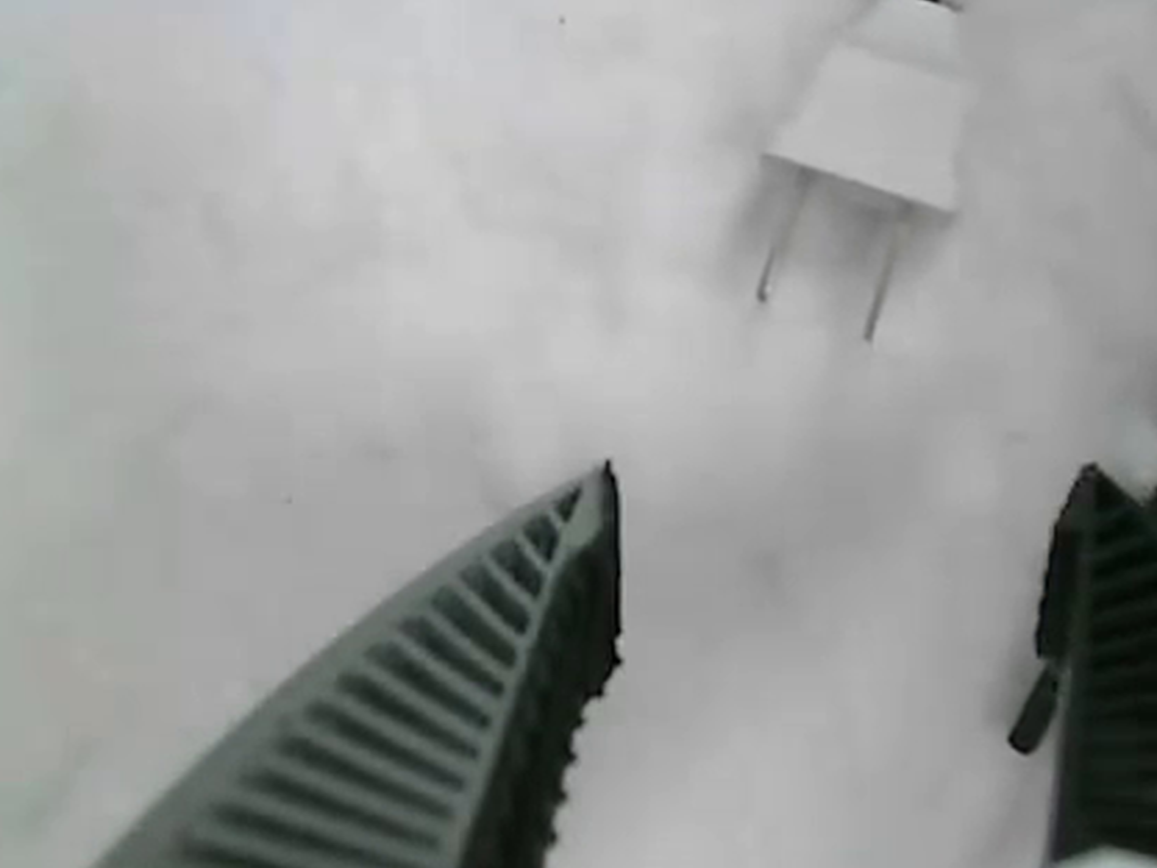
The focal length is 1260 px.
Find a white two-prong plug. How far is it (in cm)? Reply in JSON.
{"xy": [874, 126], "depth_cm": 13.2}
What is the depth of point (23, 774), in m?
0.160
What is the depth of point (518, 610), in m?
0.108
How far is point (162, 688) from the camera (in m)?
0.155
